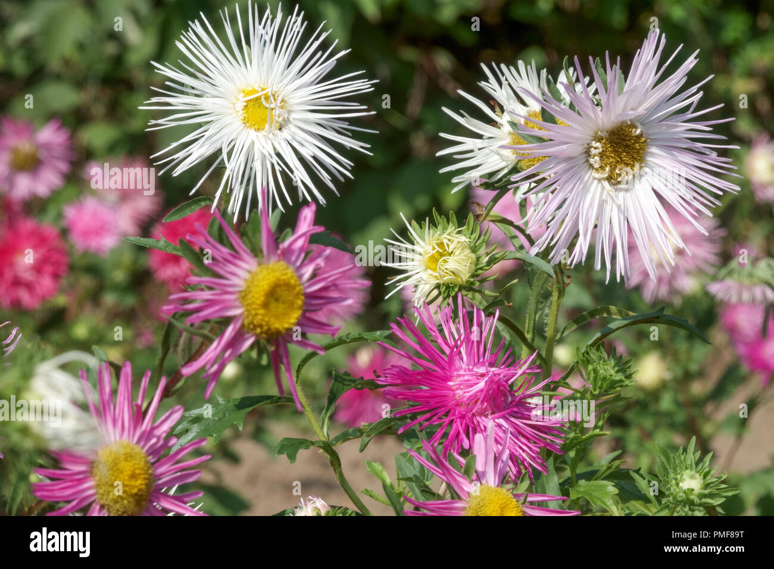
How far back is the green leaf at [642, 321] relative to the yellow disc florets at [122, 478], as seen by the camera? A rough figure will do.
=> Approximately 6 cm
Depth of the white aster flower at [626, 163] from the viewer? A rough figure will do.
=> Approximately 41 cm
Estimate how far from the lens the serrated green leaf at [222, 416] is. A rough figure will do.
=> Approximately 41 cm
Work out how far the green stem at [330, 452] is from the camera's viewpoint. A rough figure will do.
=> Approximately 40 cm
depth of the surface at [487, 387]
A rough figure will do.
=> Approximately 39 cm
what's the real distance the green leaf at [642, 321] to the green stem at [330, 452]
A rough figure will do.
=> Approximately 12 cm
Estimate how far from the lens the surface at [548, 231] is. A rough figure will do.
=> Approximately 39 cm
